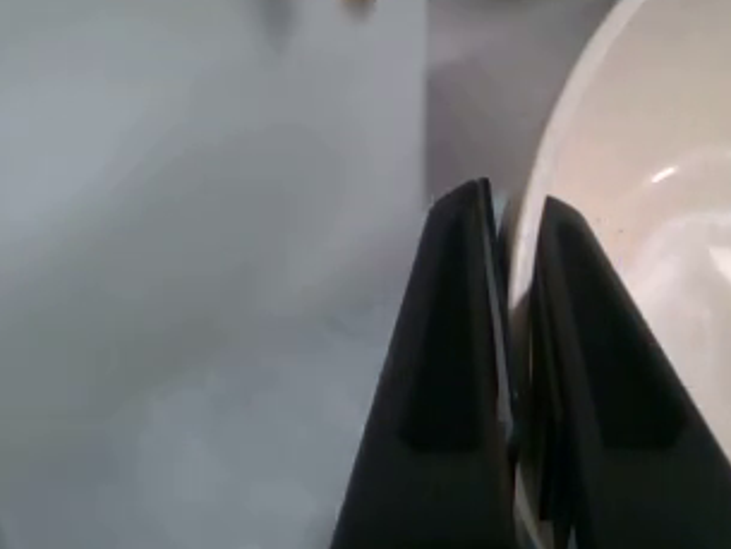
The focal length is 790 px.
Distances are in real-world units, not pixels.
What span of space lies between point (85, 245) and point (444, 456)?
29.0 centimetres

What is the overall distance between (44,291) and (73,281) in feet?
0.040

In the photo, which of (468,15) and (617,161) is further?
(468,15)

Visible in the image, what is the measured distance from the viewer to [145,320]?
456mm

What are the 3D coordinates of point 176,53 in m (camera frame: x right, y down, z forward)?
(-0.057, -0.068, 0.248)

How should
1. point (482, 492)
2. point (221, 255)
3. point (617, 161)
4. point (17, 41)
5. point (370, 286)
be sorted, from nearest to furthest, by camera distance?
point (482, 492) → point (617, 161) → point (17, 41) → point (221, 255) → point (370, 286)

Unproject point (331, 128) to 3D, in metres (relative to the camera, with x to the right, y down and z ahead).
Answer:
(-0.013, -0.065, 0.351)

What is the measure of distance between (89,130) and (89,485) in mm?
530

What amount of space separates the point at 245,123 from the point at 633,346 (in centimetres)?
24.8

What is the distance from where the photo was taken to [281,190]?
385 millimetres

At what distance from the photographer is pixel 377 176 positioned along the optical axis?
43.0 cm

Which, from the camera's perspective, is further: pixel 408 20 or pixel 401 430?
pixel 408 20

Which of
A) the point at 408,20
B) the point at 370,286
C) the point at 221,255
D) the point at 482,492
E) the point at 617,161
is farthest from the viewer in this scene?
the point at 370,286

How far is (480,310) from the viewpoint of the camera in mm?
88

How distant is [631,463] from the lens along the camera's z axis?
7.0 centimetres

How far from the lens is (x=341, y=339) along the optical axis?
73.3 cm

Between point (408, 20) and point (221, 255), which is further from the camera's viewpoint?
point (221, 255)

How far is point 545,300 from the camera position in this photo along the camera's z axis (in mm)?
89

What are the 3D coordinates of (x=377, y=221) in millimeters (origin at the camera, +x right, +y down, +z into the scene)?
(10, -34, 506)

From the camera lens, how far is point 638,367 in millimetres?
79

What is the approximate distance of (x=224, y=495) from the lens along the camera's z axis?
2.343 ft

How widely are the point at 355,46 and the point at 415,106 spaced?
0.263ft
